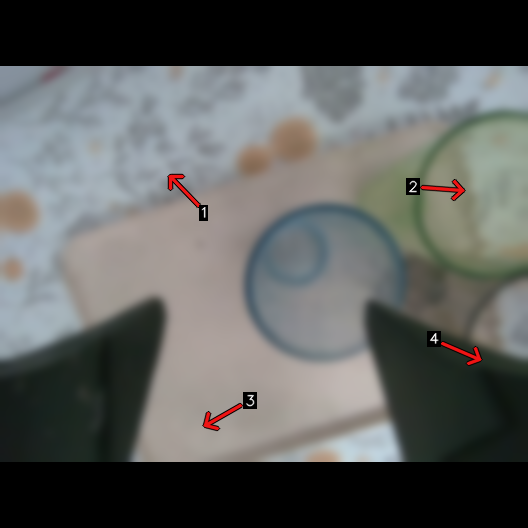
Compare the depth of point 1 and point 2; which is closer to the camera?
Point 2
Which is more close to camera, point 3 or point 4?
Point 4
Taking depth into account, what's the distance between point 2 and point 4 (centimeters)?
~15.1 cm
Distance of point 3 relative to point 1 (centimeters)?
~25.1 cm
